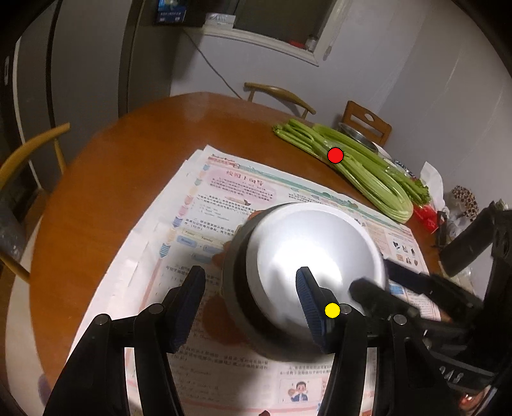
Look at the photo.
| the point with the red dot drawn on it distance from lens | 0.408 m. |
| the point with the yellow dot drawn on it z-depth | 0.074 m. |
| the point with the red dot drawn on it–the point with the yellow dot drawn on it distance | 0.412 m. |
